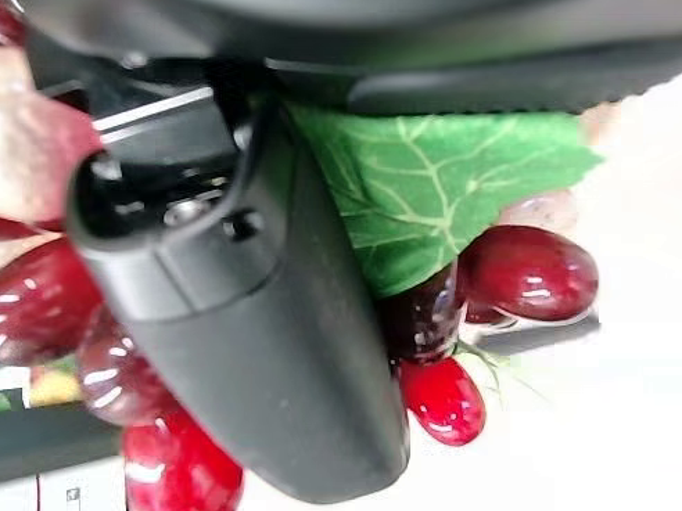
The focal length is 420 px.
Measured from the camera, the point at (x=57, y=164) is 7.8 cm away.
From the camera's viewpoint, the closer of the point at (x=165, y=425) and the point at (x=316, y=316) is the point at (x=316, y=316).
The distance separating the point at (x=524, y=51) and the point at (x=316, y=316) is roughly 4.3 cm.
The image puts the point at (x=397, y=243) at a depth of 7.6 cm.
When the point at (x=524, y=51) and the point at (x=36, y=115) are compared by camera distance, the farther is the point at (x=36, y=115).
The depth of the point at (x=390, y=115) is 6.2 cm.
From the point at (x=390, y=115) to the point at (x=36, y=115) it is 6.0 cm.
